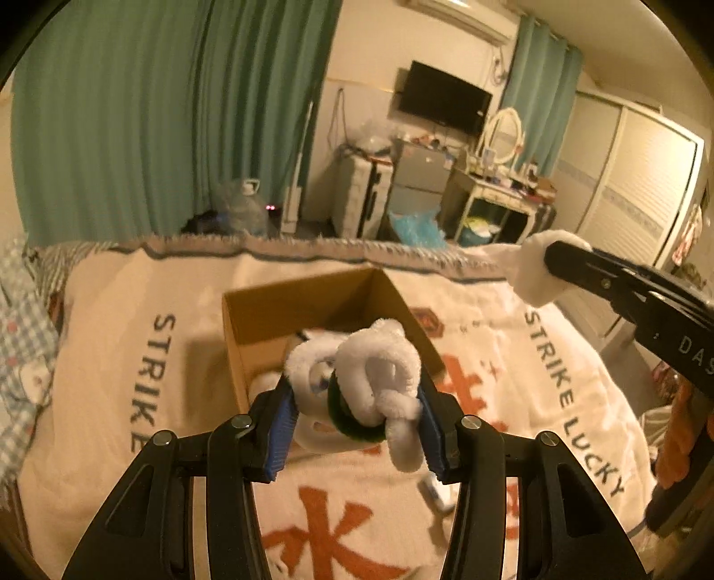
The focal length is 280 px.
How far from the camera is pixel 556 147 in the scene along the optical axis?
1.834 metres

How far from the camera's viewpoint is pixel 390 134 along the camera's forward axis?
1612 mm

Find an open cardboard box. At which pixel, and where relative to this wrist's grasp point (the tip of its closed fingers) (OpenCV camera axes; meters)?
(285, 307), offset (-0.092, -0.025, 0.235)

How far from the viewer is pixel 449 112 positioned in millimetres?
1658

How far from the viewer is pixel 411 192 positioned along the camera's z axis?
174.6cm

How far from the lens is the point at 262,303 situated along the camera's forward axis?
342 mm

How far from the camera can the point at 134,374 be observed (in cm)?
29.3

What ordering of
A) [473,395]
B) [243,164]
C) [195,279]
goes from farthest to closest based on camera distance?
[243,164]
[195,279]
[473,395]

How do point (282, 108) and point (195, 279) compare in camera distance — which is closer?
point (195, 279)

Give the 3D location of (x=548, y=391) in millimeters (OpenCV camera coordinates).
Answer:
(365, 172, 401)

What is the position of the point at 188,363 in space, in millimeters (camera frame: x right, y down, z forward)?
(-236, 90, 333)

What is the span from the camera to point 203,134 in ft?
4.960

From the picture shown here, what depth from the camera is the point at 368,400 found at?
3.80 inches

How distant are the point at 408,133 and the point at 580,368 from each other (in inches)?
76.58

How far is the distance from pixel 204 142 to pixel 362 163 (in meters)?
1.191

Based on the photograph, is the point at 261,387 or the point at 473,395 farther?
the point at 473,395

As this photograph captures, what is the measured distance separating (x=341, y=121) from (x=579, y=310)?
252.7 centimetres

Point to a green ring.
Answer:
[344, 418]

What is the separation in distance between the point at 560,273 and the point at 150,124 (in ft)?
5.500
